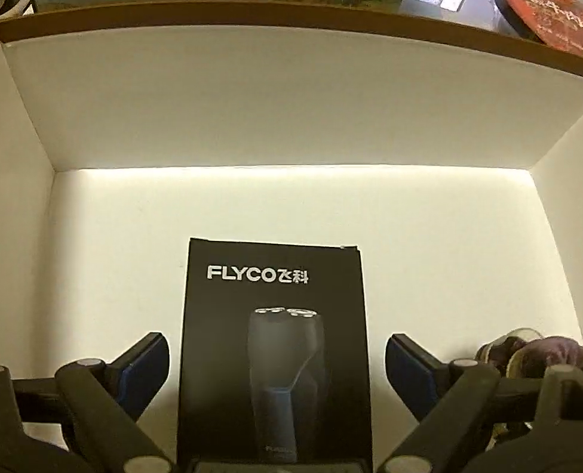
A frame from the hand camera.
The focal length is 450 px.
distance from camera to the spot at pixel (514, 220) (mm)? approximately 283 mm
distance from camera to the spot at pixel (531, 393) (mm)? approximately 84 mm
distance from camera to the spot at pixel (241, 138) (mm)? approximately 238 mm
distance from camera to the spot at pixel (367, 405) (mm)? approximately 173 mm
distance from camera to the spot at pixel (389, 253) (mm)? approximately 254 mm
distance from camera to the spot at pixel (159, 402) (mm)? approximately 195 mm
